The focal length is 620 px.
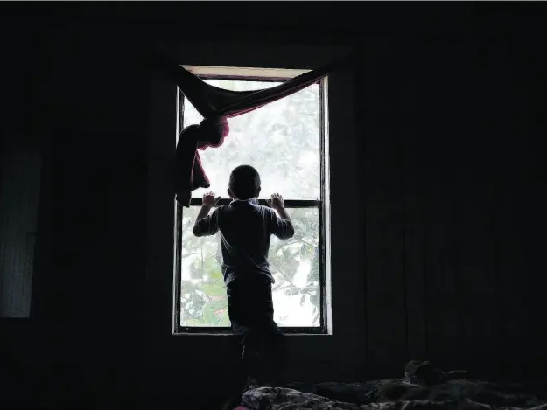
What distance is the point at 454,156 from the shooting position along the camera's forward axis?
3691 millimetres

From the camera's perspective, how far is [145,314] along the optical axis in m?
3.37

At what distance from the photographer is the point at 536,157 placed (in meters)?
3.72

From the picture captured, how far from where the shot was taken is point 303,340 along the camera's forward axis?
3.41m

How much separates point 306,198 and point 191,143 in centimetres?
75

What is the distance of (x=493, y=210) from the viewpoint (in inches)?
144

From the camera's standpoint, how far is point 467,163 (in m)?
3.69

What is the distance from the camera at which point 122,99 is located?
3.56m

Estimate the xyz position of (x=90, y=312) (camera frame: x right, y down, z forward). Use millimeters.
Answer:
(-994, 585, 3377)

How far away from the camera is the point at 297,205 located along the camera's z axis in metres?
3.62

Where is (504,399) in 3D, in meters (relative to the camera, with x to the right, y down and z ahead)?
(0.88, 0.74, 2.35)

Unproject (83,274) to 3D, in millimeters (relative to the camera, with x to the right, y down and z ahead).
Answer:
(-1041, 384, 3407)

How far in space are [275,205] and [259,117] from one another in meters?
0.55

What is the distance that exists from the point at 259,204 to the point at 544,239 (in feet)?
5.60

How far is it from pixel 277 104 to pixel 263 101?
0.67 ft

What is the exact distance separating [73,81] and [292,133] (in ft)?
4.25

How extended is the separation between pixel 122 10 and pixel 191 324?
187 centimetres

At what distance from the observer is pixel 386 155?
3.65m
